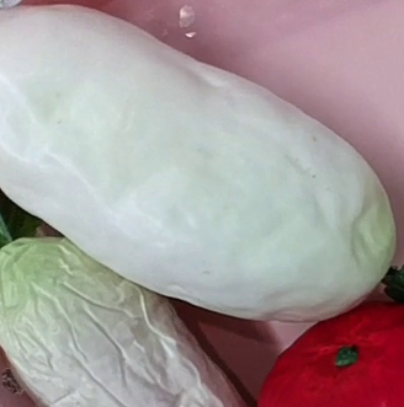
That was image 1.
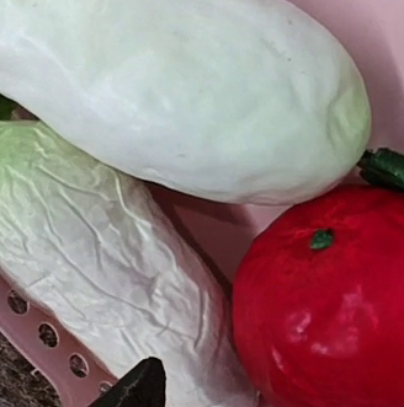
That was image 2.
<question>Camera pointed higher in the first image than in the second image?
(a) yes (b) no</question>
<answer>(a) yes</answer>
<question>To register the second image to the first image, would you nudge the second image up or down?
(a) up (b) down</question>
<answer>(b) down</answer>
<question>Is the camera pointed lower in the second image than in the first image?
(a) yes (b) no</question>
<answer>(a) yes</answer>
